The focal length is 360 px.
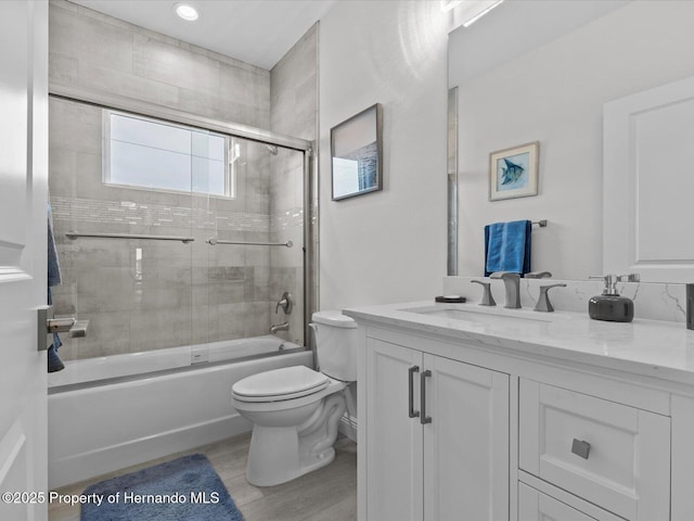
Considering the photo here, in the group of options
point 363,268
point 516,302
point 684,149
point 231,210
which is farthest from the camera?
point 231,210

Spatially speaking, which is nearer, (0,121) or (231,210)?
(0,121)

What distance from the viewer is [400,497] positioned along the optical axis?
107 cm

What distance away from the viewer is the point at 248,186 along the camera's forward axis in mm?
2598

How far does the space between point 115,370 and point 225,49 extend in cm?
247

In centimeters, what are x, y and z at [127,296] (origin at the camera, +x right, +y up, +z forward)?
(-143, -24, 232)

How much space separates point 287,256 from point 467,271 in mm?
1470

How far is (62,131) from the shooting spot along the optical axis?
2.13 meters

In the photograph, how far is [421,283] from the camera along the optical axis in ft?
5.64

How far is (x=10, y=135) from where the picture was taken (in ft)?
1.53

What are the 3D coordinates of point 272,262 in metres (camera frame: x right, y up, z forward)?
(-0.55, -0.01, 2.66)

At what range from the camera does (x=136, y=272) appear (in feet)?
7.59

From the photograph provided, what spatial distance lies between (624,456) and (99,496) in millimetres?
1965

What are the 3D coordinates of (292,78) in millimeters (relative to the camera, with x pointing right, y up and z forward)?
(-433, 1436, 2822)

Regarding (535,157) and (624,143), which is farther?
(535,157)

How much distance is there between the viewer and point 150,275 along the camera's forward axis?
92.4 inches

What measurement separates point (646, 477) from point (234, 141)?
2539mm

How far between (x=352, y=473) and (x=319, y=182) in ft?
5.89

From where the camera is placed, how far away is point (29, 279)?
0.56 m

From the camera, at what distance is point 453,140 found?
1.55 metres

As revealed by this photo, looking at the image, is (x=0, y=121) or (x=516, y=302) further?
(x=516, y=302)

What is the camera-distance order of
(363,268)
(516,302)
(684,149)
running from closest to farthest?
(684,149)
(516,302)
(363,268)

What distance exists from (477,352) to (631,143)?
79 centimetres
